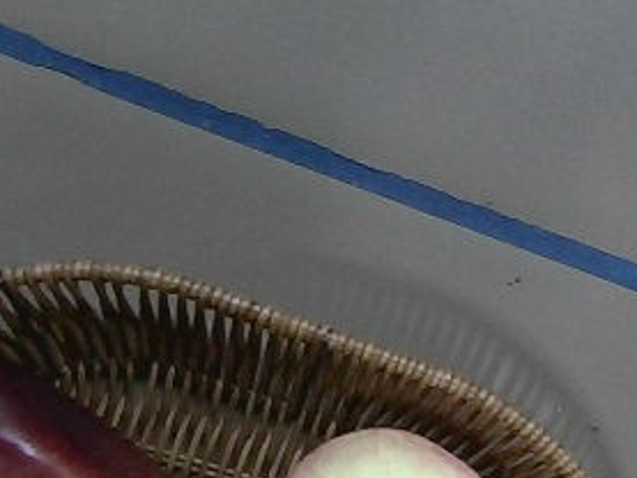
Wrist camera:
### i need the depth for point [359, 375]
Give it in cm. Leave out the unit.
36.2

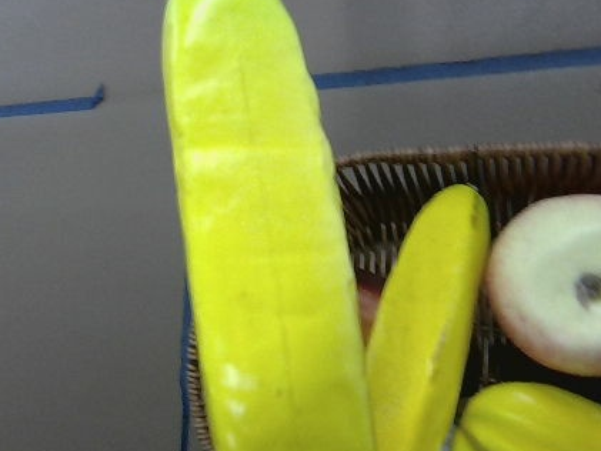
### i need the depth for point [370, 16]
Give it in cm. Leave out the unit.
40.9

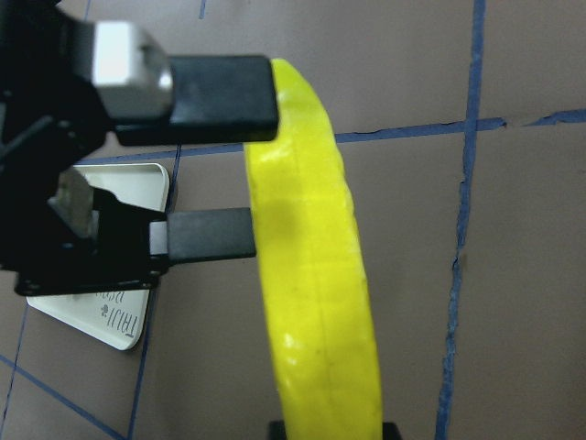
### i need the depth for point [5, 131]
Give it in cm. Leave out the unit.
13.1

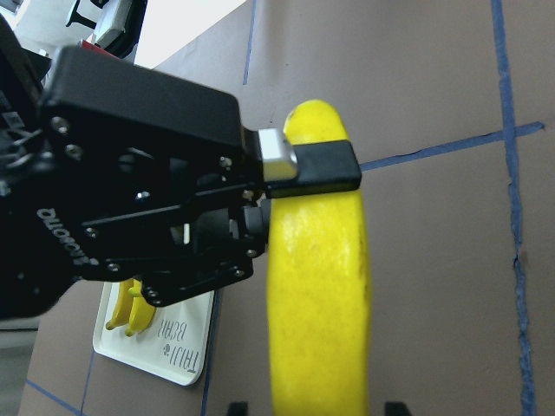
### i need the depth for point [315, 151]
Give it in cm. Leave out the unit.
15.5

